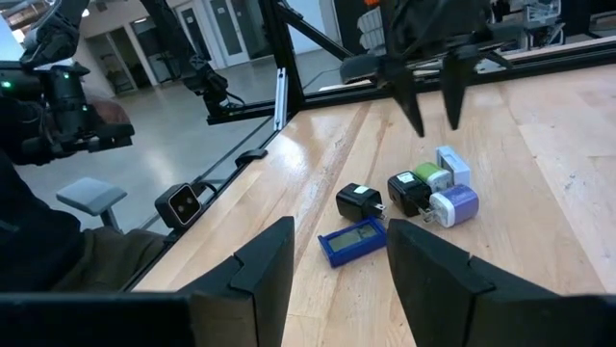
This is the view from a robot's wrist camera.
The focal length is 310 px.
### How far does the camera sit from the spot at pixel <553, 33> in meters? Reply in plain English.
Roughly 1.770 m.

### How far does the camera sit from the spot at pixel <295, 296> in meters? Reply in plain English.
Roughly 0.275 m.

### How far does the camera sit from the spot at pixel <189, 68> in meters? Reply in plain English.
Roughly 0.749 m.

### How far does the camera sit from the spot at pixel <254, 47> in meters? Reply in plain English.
Roughly 5.020 m.

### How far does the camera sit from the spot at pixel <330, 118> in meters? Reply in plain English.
Roughly 0.657 m.

